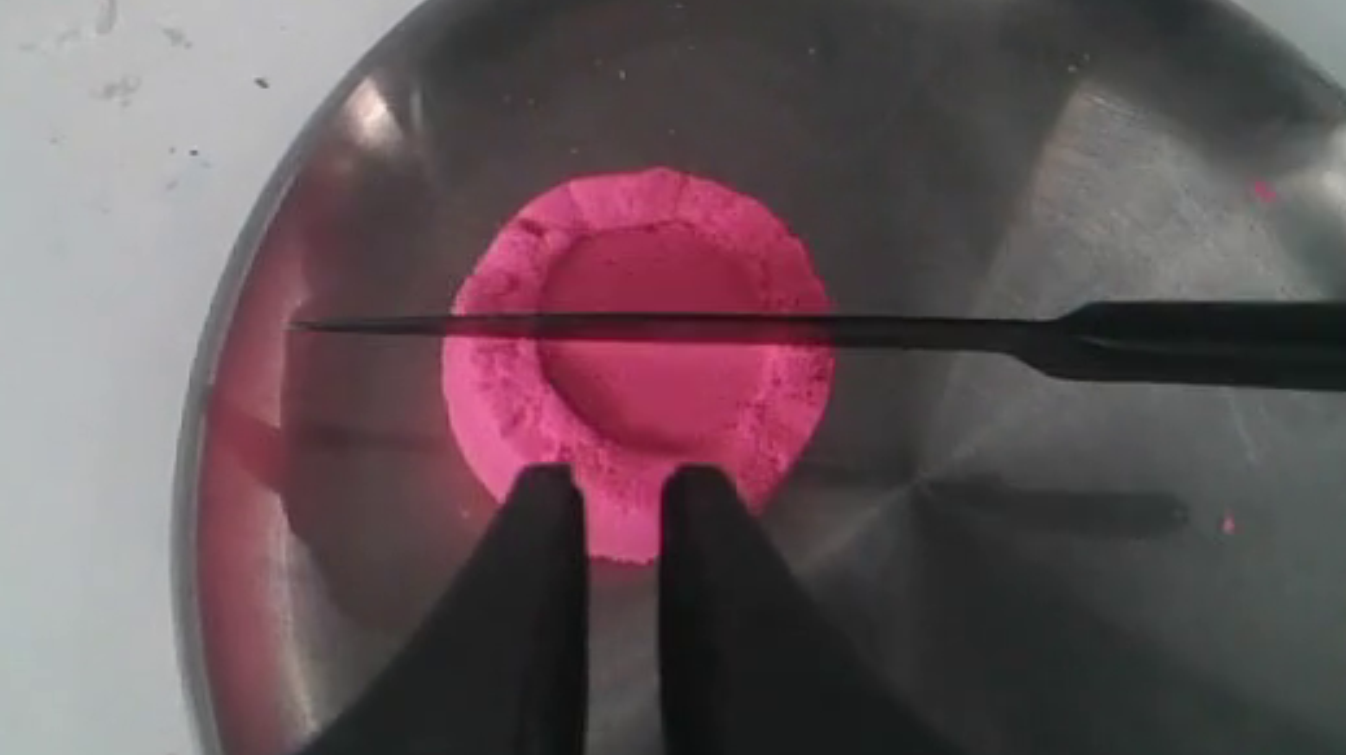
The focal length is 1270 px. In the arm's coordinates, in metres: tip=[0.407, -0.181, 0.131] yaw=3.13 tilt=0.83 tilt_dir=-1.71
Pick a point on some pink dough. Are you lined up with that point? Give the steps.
Pink dough: at (660, 237)
Where the gripper would land if it went straight down: (522, 691)
Error right in the image ≈ 0.019 m
Error up in the image ≈ 0.072 m
Image right, in the arm's axes = (cos(yaw), sin(yaw)) = (cos(3.13), sin(3.13)) = (-1.000, 0.012)
Image up, in the arm's axes = (-sin(yaw), cos(yaw)) = (-0.012, -1.000)
Move = error right * image right + error up * image up = 0.019 * (-1.000, 0.012) + 0.072 * (-0.012, -1.000) = (-0.020, -0.072) m
Goal = tip + move = (0.407, -0.181) + (-0.020, -0.072) = (0.387, -0.253) m
Length of the move = sqrt((-0.020)^2 + (-0.072)^2) = 0.075 m
Lined up (within 0.02 m)? 0.075 >= 0.02, so no
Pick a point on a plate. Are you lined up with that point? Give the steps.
Plate: at (1157, 598)
Where the gripper would land if it went straight down: (522, 691)
Error right in the image ≈ 0.120 m
Error up in the image ≈ 0.020 m
Image right, in the arm's axes = (cos(yaw), sin(yaw)) = (cos(3.13), sin(3.13)) = (-1.000, 0.012)
Image up, in the arm's axes = (-sin(yaw), cos(yaw)) = (-0.012, -1.000)
Move = error right * image right + error up * image up = 0.120 * (-1.000, 0.012) + 0.020 * (-0.012, -1.000) = (-0.120, -0.019) m
Goal = tip + move = (0.407, -0.181) + (-0.120, -0.019) = (0.287, -0.200) m
Length of the move = sqrt((-0.120)^2 + (-0.019)^2) = 0.121 m
Lined up (within 0.02 m)? 0.121 >= 0.02, so no
